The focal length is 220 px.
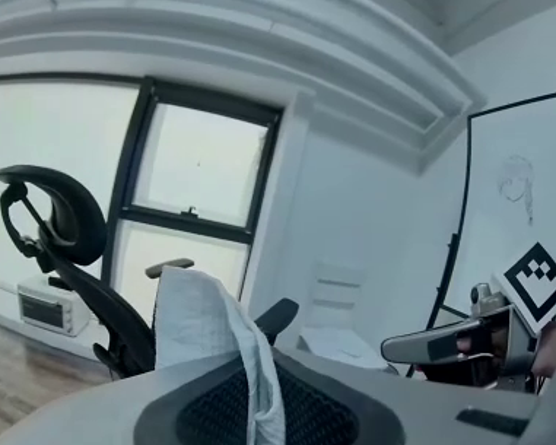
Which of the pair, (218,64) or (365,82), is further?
(365,82)

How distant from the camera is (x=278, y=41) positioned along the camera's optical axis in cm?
105.9

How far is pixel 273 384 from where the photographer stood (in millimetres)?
78

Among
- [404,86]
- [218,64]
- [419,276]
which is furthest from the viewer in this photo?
[419,276]

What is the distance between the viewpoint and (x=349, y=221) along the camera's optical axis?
51.26 inches

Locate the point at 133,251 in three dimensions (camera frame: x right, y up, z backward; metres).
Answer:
(-0.930, -0.180, -1.236)

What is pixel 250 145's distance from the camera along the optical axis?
1.418m

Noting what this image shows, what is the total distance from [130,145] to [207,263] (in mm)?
899

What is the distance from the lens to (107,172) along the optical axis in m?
1.158

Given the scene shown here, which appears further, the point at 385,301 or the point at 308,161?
the point at 385,301

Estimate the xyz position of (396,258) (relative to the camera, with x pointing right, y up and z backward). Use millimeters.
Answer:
(801, -236, -1405)

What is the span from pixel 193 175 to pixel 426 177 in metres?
1.566

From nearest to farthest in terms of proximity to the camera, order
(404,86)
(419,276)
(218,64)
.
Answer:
(218,64)
(404,86)
(419,276)

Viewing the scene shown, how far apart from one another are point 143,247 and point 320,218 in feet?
3.657

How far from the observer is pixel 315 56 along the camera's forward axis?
1.123 meters

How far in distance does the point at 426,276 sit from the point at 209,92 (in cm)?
179.7

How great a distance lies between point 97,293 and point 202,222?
1120 millimetres

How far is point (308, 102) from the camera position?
1.190 m

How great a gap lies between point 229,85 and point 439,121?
142.0 centimetres

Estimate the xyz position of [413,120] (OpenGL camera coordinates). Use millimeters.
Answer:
(979, 738, -1415)

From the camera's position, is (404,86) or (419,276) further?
(419,276)

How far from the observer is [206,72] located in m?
1.090

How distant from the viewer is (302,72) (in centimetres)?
118.9
